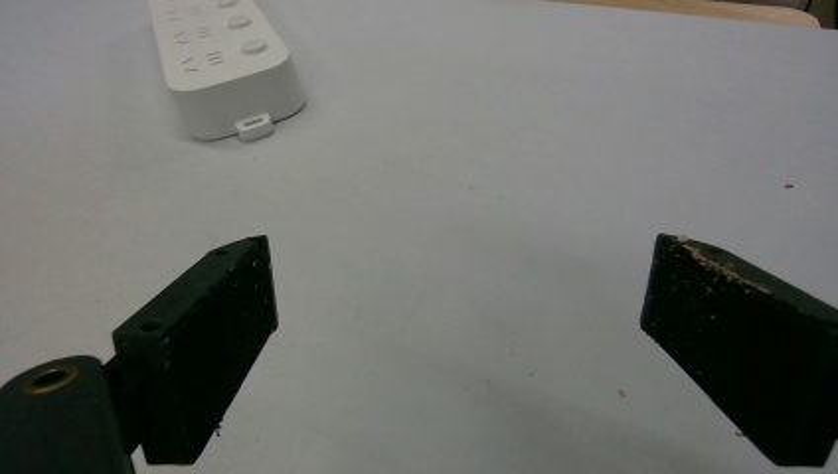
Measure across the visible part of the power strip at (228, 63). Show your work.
Real span ~ 6.7 cm
Edges: (165, 78), (288, 50)
Span in the image = sqrt((288 - 165)**2 + (78 - 50)**2) = 126 px
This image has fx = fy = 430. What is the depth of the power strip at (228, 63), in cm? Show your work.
Depth = focal length * real span / span in the image = 430 * 6.7 / 126 = 22.9 cm
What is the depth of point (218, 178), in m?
0.22
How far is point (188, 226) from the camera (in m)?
0.19
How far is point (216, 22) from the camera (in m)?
0.28
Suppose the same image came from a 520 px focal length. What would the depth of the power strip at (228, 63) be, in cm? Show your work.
Depth = focal length * real span / span in the image = 520 * 6.7 / 126 = 27.7 cm
